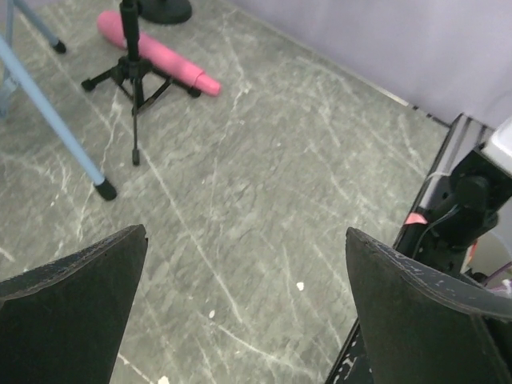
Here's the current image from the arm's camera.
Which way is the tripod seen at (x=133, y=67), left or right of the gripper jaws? The tripod seen at (x=133, y=67)? left.
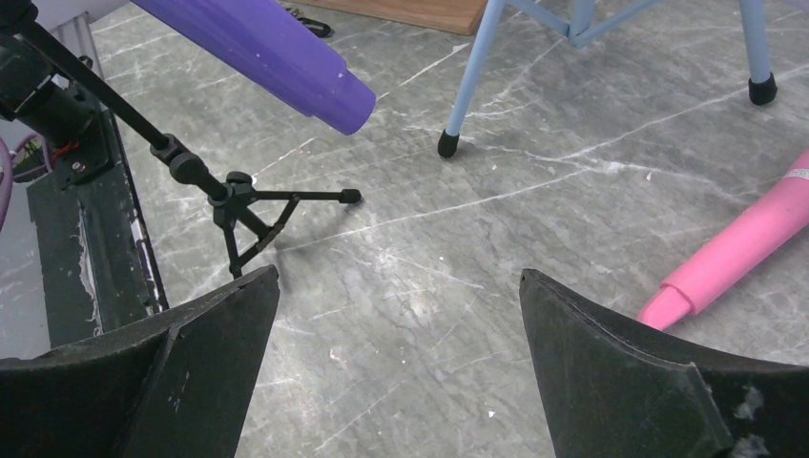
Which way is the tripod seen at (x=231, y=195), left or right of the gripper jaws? The tripod seen at (x=231, y=195)? left.
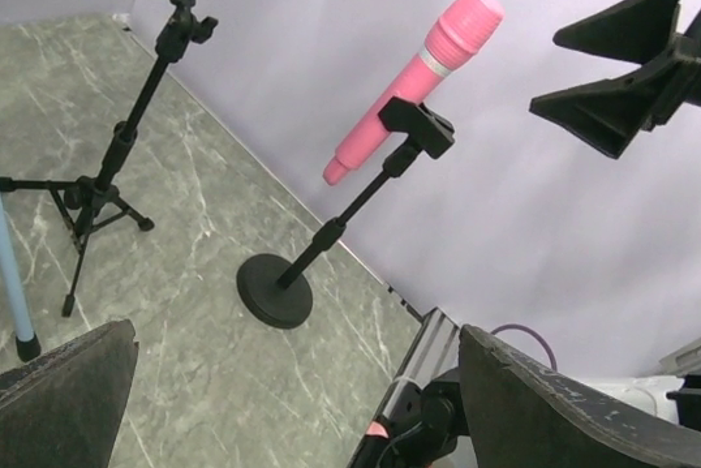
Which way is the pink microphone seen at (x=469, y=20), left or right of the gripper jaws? The pink microphone seen at (x=469, y=20)? right.
